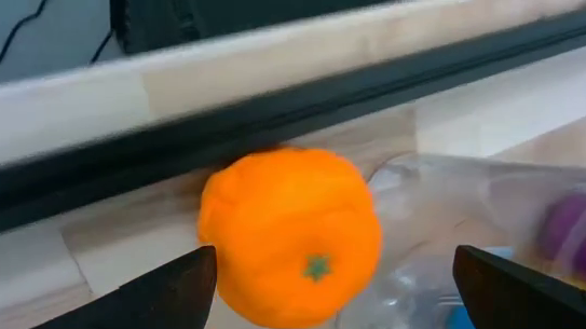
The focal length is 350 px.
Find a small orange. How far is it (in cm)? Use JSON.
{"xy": [289, 225], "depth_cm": 11.1}
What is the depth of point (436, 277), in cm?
22.3
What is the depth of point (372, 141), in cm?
18.1
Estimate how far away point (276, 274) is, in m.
0.113
